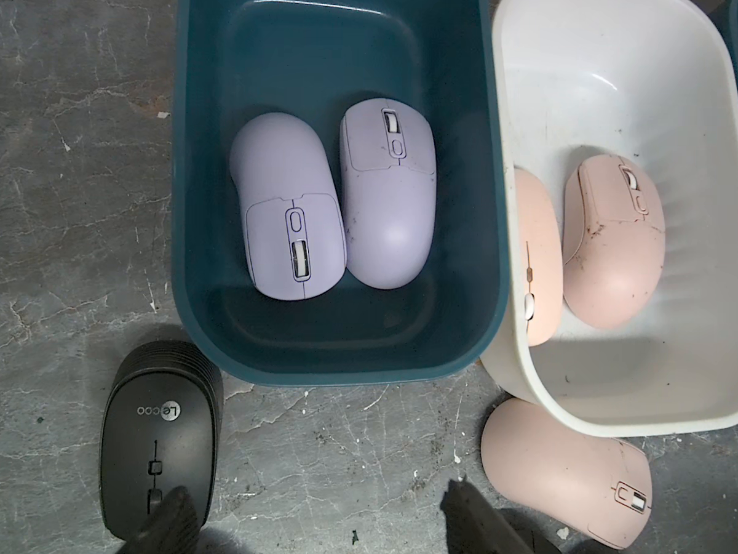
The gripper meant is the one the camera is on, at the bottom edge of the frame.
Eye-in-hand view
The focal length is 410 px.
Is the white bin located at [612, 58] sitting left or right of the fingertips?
Right
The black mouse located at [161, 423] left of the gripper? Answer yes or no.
Yes
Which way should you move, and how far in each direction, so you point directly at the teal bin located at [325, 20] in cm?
Right by 0.3 cm; up by 11.0 cm
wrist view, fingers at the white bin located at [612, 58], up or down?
Up
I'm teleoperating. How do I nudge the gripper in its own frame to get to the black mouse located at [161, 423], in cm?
Left by 8.1 cm; down by 6.6 cm; forward by 9.4 cm
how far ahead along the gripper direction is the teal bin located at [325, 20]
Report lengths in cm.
26.4 cm
